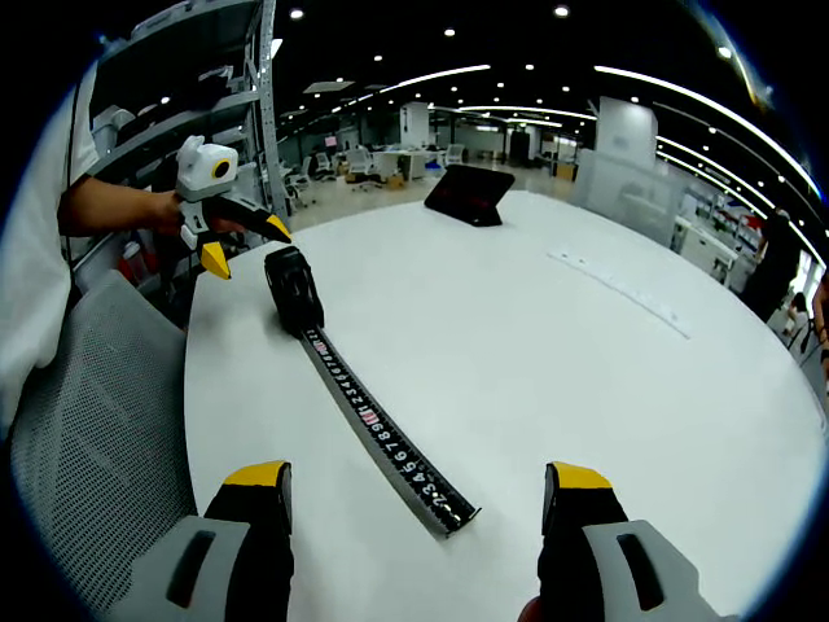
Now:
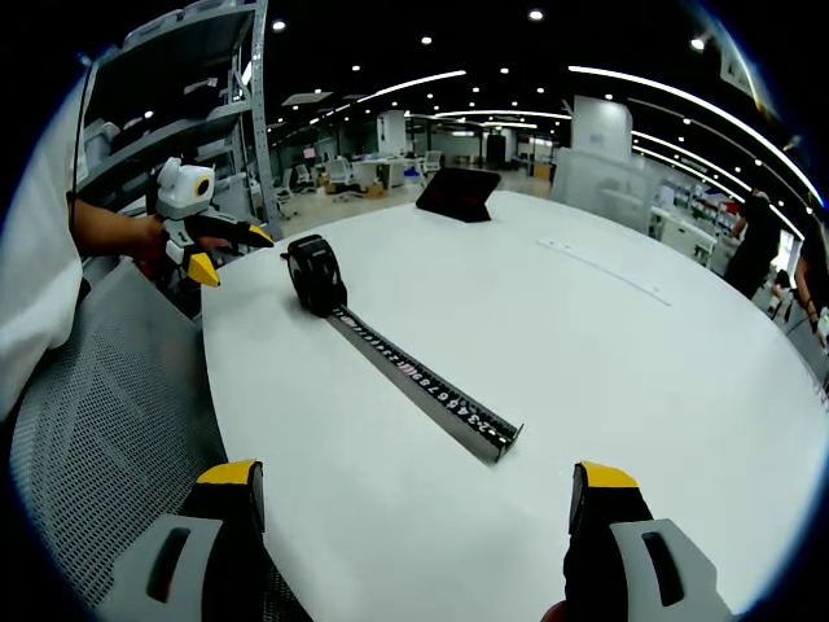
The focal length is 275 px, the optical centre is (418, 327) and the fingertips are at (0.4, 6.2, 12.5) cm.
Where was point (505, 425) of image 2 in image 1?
[463, 502]
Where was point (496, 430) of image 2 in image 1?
[452, 505]
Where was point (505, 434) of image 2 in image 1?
[461, 512]
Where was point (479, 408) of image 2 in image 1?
[438, 477]
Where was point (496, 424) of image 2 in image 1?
[453, 499]
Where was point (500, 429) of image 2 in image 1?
[457, 505]
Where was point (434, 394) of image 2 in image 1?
[391, 452]
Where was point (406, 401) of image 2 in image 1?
[362, 452]
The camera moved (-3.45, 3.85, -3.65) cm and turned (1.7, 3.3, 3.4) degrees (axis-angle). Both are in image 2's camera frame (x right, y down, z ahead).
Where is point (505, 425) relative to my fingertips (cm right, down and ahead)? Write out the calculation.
Match in image 1: (463, 502)
Lens distortion: too large to triangulate
Estimated depth: about 17.5 cm
Right of the camera: about 6.1 cm
Down from the camera: about 6.8 cm
Offset = (right, down, depth) - fingertips = (6.1, 6.8, 17.5) - (0.4, 6.2, 12.5) = (5.7, 0.6, 5.0) cm
Would the fingertips close on that exact spot? no
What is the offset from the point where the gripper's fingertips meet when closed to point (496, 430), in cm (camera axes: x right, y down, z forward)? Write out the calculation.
Match in image 1: (452, 505)
Lens distortion: too large to triangulate
Estimated depth: about 17.3 cm
Right of the camera: about 5.4 cm
Down from the camera: about 7.0 cm
Offset = (right, down, depth) - fingertips = (5.4, 7.0, 17.3) - (0.4, 6.2, 12.5) = (5.0, 0.8, 4.8) cm
Would the fingertips close on that exact spot? no
